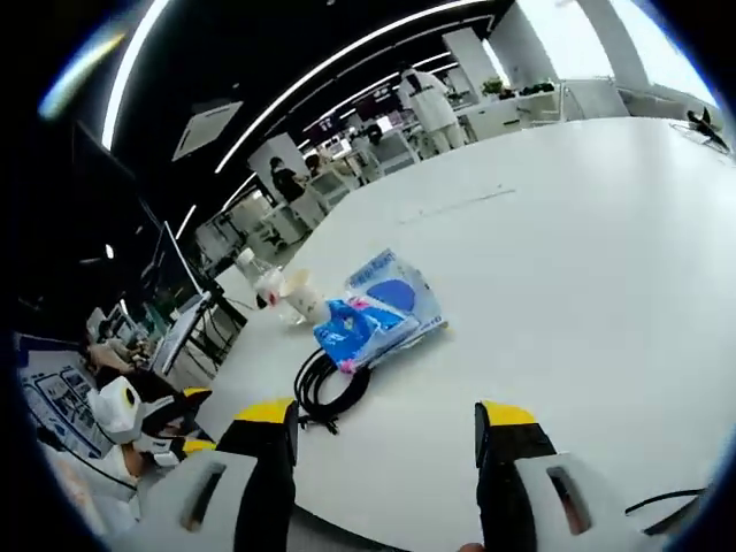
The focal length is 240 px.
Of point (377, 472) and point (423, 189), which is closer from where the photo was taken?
point (377, 472)

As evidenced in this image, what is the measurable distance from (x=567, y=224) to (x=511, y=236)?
0.097 m

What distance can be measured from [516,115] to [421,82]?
245.0 centimetres

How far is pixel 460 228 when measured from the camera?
0.417 metres

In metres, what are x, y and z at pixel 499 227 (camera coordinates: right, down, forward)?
(0.193, -0.102, 0.361)

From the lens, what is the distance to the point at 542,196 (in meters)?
0.359

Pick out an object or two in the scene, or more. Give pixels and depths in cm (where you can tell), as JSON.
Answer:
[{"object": "thin strip", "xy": [449, 205], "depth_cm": 50.9}, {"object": "dark cord", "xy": [677, 493]}, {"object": "cable", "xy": [328, 385]}]

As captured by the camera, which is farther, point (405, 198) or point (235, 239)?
point (235, 239)

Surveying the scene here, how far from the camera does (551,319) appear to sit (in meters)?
0.206

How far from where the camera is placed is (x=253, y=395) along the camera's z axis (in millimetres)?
366

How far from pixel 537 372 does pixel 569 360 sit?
1.34 inches

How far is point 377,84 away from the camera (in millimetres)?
3994

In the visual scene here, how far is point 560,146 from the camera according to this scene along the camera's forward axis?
46.9 centimetres

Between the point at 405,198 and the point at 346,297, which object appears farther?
the point at 405,198

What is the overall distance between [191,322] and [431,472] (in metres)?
0.628

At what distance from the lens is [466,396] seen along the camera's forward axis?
0.665 ft

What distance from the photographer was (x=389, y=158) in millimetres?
2441

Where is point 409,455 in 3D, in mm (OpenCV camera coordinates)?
(25, 154, 184)
